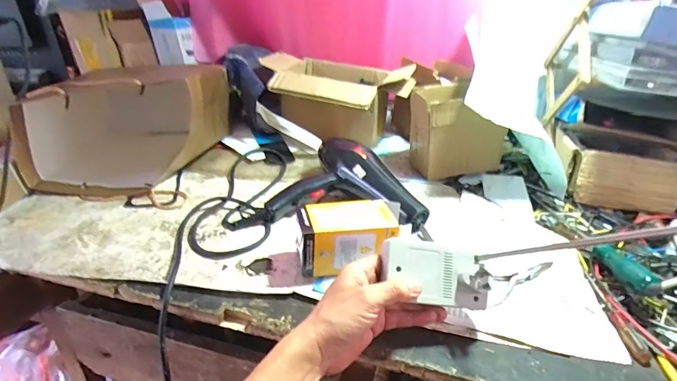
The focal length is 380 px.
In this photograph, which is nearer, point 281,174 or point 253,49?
point 281,174

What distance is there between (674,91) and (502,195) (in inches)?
10.32

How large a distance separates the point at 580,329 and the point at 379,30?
2.272ft

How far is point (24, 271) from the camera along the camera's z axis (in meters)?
0.48

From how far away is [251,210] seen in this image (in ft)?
1.92

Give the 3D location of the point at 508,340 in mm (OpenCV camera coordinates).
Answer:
(182, 161, 413)

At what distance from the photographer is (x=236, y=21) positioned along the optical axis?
0.93 meters

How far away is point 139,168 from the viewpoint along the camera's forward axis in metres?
0.84

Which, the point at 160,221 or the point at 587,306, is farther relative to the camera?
the point at 160,221

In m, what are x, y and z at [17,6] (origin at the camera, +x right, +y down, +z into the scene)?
(-0.841, -0.480, 1.008)

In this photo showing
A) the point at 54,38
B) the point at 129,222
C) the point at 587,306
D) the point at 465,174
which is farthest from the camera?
the point at 54,38

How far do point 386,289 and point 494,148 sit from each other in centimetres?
42.3

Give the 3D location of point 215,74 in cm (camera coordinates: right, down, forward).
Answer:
(-25.1, -23.6, 78.4)

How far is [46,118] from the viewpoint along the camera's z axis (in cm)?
63.6

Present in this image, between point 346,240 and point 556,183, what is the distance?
1.309ft

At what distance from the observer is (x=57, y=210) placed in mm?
604

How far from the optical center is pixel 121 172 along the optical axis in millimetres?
793

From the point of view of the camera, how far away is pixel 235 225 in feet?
1.87

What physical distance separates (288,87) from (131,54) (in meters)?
0.50

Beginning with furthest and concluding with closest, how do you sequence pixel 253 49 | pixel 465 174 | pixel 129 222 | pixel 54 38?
pixel 54 38
pixel 253 49
pixel 465 174
pixel 129 222

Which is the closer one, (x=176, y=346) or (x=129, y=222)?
(x=176, y=346)

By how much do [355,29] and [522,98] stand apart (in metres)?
0.41

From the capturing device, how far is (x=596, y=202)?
61.0 cm
